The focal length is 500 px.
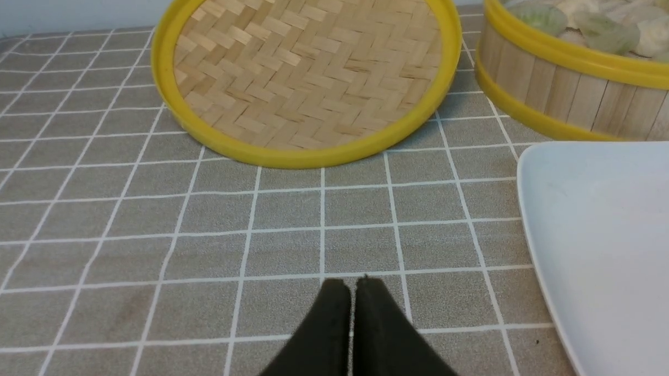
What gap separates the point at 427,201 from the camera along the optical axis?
0.336m

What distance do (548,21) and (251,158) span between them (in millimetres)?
279

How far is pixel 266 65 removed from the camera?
44.4 cm

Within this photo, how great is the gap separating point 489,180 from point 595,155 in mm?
70

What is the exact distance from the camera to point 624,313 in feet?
0.846

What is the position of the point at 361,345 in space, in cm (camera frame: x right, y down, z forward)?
(0.5, 3.0, 9.3)

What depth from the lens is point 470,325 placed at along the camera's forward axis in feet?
0.864

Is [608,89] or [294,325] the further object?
[608,89]

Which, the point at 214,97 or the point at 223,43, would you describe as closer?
the point at 214,97

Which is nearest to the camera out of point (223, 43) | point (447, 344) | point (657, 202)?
point (447, 344)

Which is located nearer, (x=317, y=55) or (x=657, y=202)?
(x=657, y=202)

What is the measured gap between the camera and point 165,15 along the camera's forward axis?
0.438m

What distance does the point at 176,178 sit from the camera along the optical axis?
367 mm

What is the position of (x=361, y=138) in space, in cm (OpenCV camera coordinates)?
(2.1, -3.7, 37.6)

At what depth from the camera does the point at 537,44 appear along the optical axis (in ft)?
1.166

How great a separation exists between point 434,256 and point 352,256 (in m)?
0.050

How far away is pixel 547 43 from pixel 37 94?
0.444m

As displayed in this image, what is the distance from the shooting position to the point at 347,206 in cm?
33.6

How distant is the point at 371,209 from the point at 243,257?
0.294 feet

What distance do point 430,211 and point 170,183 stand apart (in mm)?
187

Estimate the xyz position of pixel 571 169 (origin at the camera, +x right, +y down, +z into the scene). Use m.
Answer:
(0.158, -0.012, 0.330)

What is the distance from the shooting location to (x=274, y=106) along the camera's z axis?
0.415 meters

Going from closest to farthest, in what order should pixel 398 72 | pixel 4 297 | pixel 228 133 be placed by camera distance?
pixel 4 297, pixel 228 133, pixel 398 72
